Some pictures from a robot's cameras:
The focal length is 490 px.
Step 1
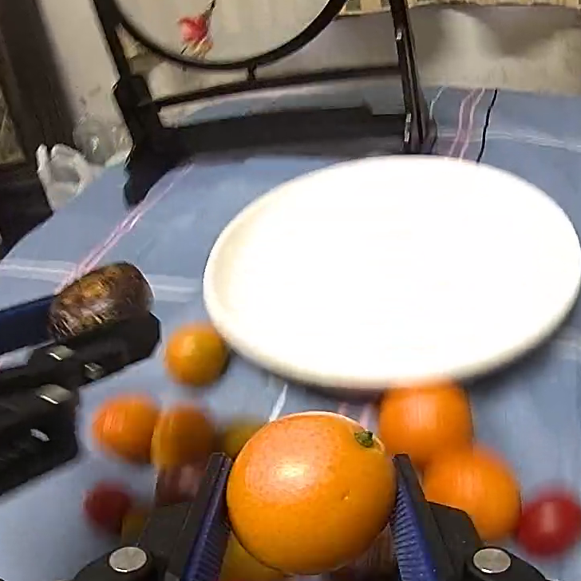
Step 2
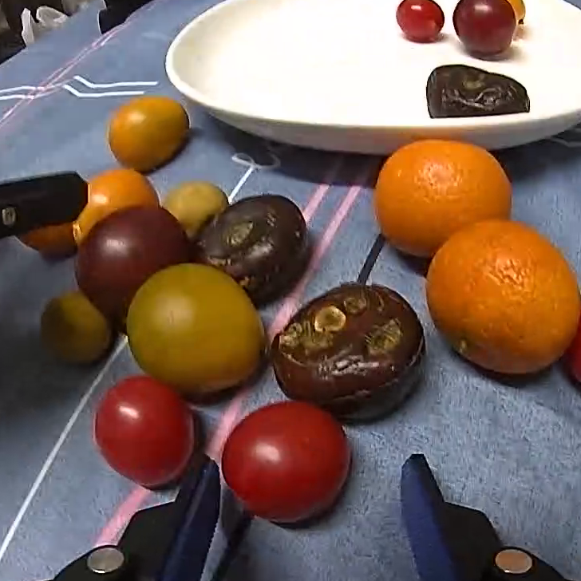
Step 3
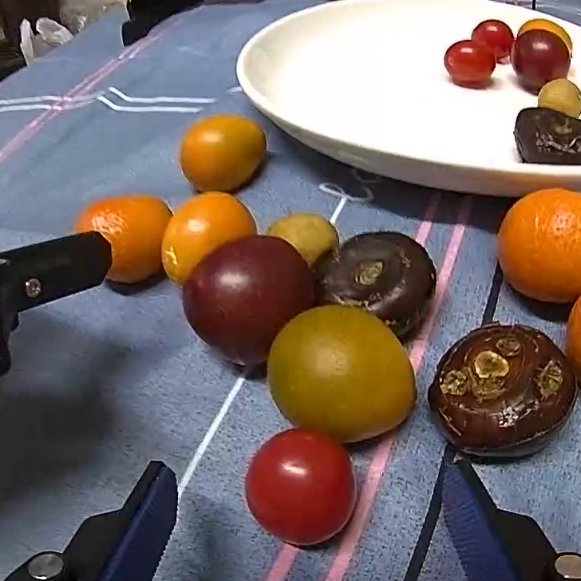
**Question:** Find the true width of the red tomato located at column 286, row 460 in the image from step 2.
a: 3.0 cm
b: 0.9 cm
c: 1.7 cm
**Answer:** a

